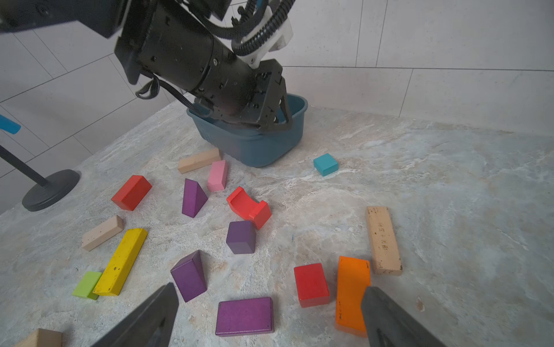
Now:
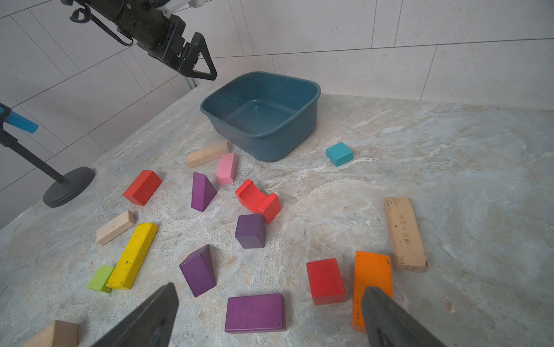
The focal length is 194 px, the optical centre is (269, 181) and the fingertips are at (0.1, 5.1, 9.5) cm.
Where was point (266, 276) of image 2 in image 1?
[256, 280]
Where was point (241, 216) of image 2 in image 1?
[232, 223]
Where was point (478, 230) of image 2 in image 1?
[446, 237]
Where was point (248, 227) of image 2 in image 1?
[239, 233]
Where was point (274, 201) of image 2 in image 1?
[264, 208]
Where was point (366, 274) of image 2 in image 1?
[348, 278]
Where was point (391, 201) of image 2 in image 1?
[371, 210]
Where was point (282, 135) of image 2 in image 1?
[273, 142]
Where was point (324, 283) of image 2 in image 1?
[310, 286]
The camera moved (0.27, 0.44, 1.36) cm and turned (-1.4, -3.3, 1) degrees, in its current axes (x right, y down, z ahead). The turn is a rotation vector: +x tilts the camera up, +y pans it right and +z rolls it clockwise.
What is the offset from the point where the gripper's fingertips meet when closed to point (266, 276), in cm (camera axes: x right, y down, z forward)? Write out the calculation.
In image 1: (256, 280)
Lens distortion: small
Corrected for the turn = (256, 280) rotated by (1.4, 3.3, -1) degrees = (269, 274)
Disparity in x = 269 - 266 = 3 px, too small to triangulate
Estimated depth ~ 22.7 cm
Right of the camera ~ -0.4 cm
Down from the camera ~ 10.3 cm
From the fingertips = (right, down, depth) - fingertips = (-0.4, 10.3, 22.7) - (0.1, 5.1, 9.5) = (-0.5, 5.2, 13.2) cm
Between the fingers? no
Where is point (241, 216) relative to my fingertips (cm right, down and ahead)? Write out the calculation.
In image 1: (232, 223)
Lens distortion: small
Corrected for the turn = (232, 223) rotated by (1.4, 3.3, -1) degrees = (244, 218)
Disparity in x = 244 - 241 = 3 px, too small to triangulate
Estimated depth ~ 25.2 cm
Right of the camera ~ -3.7 cm
Down from the camera ~ 4.3 cm
From the fingertips = (right, down, depth) - fingertips = (-3.7, 4.3, 25.2) - (0.1, 5.1, 9.5) = (-3.8, -0.8, 15.7) cm
Between the fingers? no
